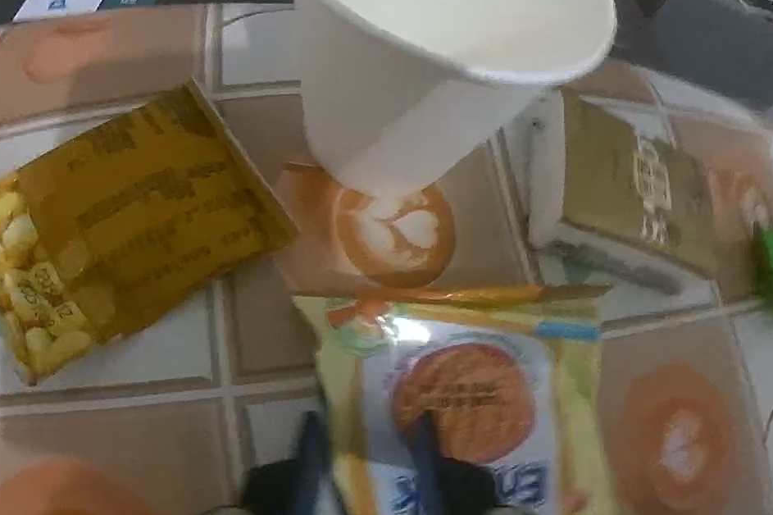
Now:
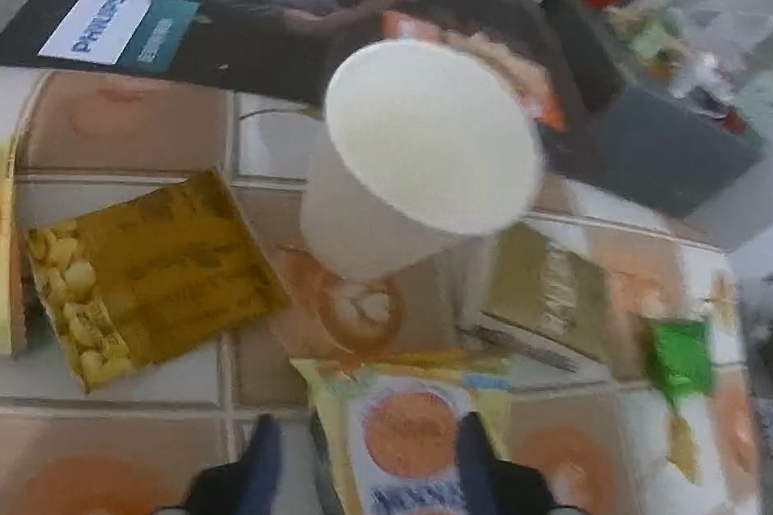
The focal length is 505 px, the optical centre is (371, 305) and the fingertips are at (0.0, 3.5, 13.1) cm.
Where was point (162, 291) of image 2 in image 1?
[122, 238]
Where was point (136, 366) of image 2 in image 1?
[98, 340]
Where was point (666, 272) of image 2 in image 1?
[762, 170]
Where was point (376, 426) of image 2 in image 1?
[410, 393]
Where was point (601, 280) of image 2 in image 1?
[700, 174]
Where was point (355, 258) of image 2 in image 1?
[377, 158]
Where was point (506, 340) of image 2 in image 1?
[592, 257]
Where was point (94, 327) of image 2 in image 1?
[40, 297]
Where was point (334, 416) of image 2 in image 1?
[345, 379]
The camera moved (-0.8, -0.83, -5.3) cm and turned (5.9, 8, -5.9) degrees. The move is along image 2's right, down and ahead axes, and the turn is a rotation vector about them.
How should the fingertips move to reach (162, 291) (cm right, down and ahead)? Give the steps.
Match in image 1: (122, 238)
Lens distortion: significant, but it mostly cancels in the depth
With the camera's turn undone = (122, 238) rotated by (-5.9, -8, 5.9) degrees = (37, 256)
Parallax in x = 37 − 162 = -125 px
Pixels from centre = 37 − 371 = -334 px
Depth = (focal length × move right − pixels from centre × move ahead) ÷ parallax = (505 × (-0.8) − (-334) × (-5.3)) ÷ (-125) = (-404 − 1770.2) ÷ (-125) = -2174.2 ÷ (-125) = 17.4 cm
Right of the camera ≈ -7.7 cm
Down from the camera ≈ -0.5 cm
Offset = (right, down, depth) − fingertips = (-7.7, -0.5, 17.4) − (0.0, 3.5, 13.1) = (-7.7, -4.0, 4.3) cm
Between the fingers? no
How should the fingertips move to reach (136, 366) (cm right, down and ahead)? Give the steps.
Match in image 1: (98, 340)
Lens distortion: significant, but it mostly cancels in the depth
With the camera's turn undone = (98, 340) rotated by (-5.9, -8, 5.9) degrees = (-10, 363)
Parallax in x = -10 − 136 = -146 px
Pixels from centre = -10 − 371 = -381 px
Depth = (focal length × move right − pixels from centre × move ahead) ÷ parallax = (505 × (-0.8) − (-381) × (-5.3)) ÷ (-146) = (-404 − 2019.3) ÷ (-146) = -2423.3 ÷ (-146) = 16.6 cm
Right of the camera ≈ -8.4 cm
Down from the camera ≈ 2.2 cm
Offset = (right, down, depth) − fingertips = (-8.4, 2.2, 16.6) − (0.0, 3.5, 13.1) = (-8.4, -1.3, 3.5) cm
Between the fingers? no
